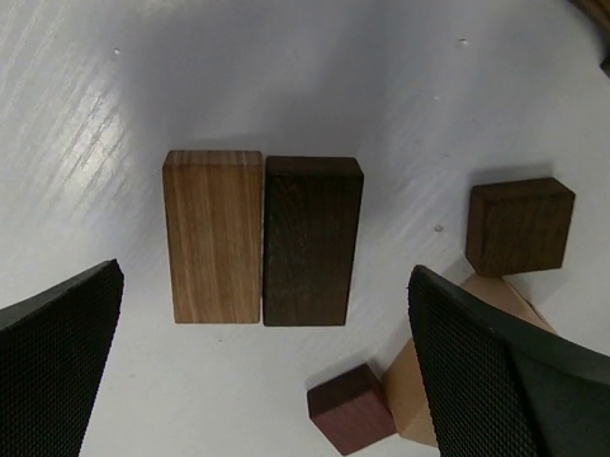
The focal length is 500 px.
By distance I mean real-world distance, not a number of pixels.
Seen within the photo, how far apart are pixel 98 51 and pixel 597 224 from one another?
17.9 cm

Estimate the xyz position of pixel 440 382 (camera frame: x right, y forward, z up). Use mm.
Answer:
(32, 120, -37)

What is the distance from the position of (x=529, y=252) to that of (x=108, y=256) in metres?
0.145

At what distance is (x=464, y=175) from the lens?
0.169 meters

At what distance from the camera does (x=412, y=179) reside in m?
0.168

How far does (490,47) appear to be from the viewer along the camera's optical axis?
0.488 feet

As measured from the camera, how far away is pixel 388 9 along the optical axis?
0.461ft

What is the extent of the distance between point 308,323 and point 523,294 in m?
0.086

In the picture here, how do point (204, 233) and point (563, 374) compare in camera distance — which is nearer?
point (563, 374)

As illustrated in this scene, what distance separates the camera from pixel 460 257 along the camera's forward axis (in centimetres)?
18.6

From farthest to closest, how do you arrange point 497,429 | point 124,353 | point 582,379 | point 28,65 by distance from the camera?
point 124,353
point 28,65
point 497,429
point 582,379

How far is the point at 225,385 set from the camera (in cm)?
20.7

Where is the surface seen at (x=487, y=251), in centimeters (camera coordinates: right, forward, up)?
(6.1, 16.8, -0.7)

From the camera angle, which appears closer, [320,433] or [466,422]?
[466,422]

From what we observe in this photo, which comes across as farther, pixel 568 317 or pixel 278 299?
pixel 568 317

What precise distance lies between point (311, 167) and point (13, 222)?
4.02 inches

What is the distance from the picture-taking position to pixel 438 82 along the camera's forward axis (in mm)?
152

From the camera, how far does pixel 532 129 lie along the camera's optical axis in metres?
0.163

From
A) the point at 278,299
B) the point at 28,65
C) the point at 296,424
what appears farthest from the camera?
the point at 296,424

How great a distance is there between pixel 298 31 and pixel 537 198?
91 millimetres

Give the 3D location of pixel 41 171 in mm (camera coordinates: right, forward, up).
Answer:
(-85, 154, 18)

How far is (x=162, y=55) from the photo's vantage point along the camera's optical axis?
0.141 meters

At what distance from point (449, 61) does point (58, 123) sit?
0.395ft
